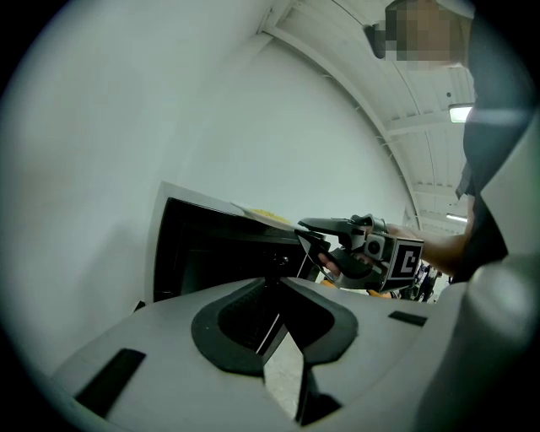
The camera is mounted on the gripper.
Q: Given pixel <218, 195> and pixel <309, 243>, return the one farther from the camera.
A: It would be pixel <218, 195>.
Q: Given pixel <292, 180> and pixel <203, 157>, return the one farther from the camera.
A: It would be pixel <292, 180>.
Q: Given pixel <367, 194> and pixel <244, 233>, return the one farther from the camera.
A: It would be pixel <367, 194>.
Q: How much distance separates the camera from pixel <357, 142>?
A: Somewhere near 127.1 cm.
Q: Find the real distance, not the image one, between pixel <357, 142> and pixel <367, 194>.
A: ~68.1 cm
Q: How far off is pixel <203, 157> from pixel <309, 243>?
A: Close to 86.1 cm.
